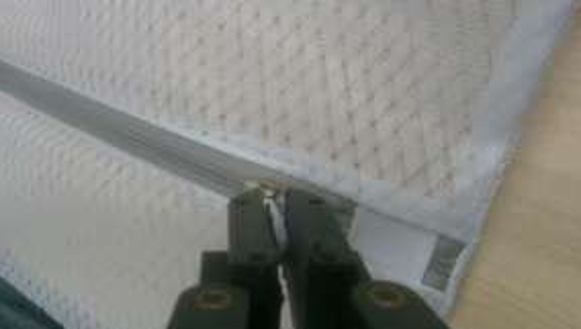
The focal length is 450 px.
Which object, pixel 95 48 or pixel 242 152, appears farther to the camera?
pixel 95 48

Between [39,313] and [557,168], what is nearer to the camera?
[557,168]

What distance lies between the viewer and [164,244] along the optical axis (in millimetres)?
170

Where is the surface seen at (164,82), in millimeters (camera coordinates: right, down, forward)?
(-54, -35, 187)

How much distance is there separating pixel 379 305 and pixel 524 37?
0.358 feet

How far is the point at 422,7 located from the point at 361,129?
44 millimetres

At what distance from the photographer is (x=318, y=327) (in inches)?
3.04

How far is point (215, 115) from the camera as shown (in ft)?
0.577

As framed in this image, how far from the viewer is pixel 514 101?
14.1 centimetres

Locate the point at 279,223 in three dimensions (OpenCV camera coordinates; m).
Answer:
(-0.003, 0.015, 0.111)

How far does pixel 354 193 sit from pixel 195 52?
0.089m

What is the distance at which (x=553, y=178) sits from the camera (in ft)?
0.445

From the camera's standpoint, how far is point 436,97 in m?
0.148

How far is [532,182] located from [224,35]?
0.120 metres

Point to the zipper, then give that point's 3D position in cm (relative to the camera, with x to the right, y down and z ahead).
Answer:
[56, 105], at (-11.6, -3.0, 21.0)

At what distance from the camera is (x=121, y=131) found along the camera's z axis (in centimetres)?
19.2

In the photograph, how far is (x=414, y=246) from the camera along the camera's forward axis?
143mm

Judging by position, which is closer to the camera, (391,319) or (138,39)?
(391,319)
